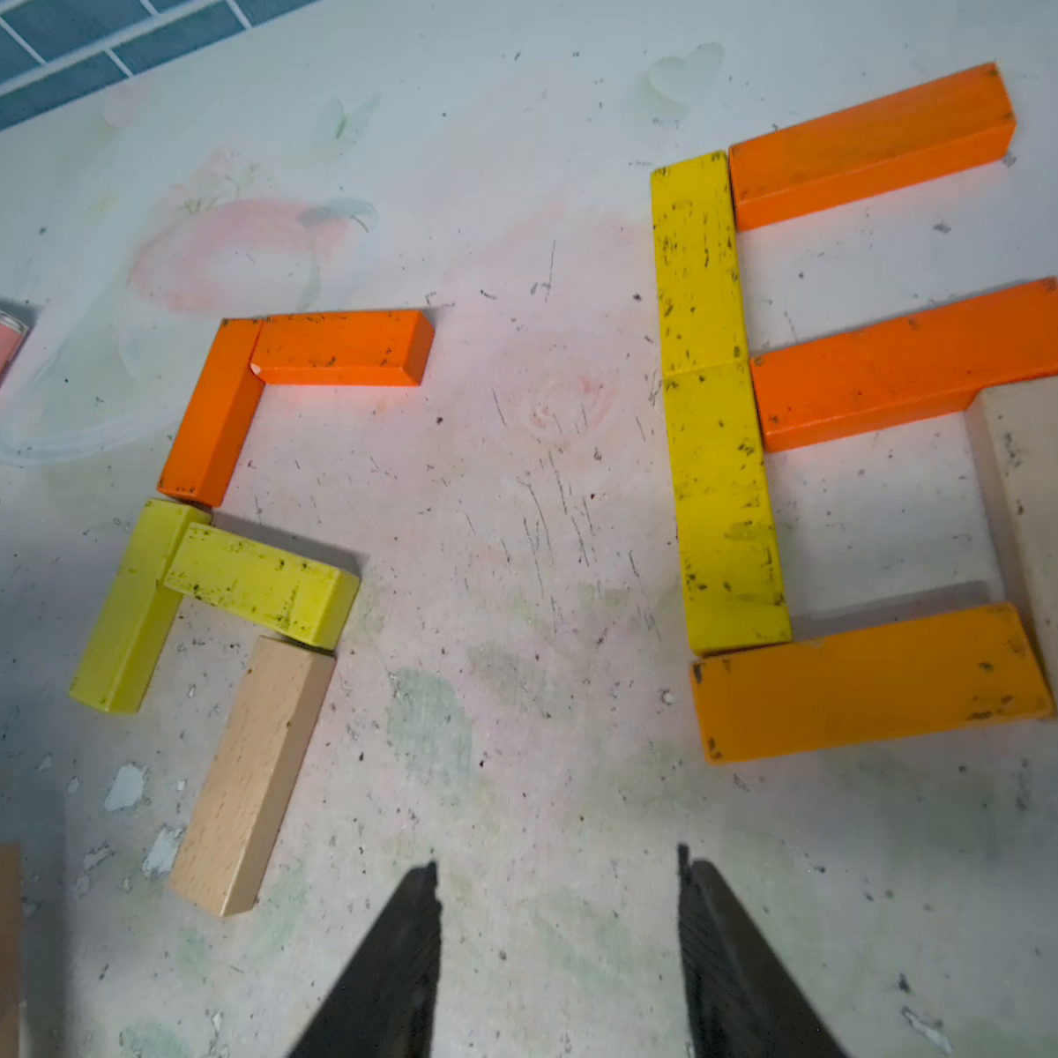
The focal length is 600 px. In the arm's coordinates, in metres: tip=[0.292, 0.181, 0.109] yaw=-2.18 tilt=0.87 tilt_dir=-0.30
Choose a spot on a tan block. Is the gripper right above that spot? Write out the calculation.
Tan block: pixel (252, 780)
Going straight down, the gripper lands at: (654, 839)
Offset right in the picture ≈ -0.145 m
Offset up in the picture ≈ 0.014 m
Picture right, in the arm's axes = (cos(yaw), sin(yaw)) = (cos(-2.18), sin(-2.18)) = (-0.572, -0.820)
Picture up, in the arm's axes = (-sin(yaw), cos(yaw)) = (0.820, -0.572)
Move = offset right × picture right + offset up × picture up = -0.145 × (-0.572, -0.820) + 0.014 × (0.820, -0.572) = (0.094, 0.111) m
New position = tip + move = (0.292, 0.181) + (0.094, 0.111) = (0.386, 0.292) m
Distance to move = √(0.094² + 0.111²) = 0.145 m
Lined up (within 0.02 m)? 0.145 ≥ 0.02, so no
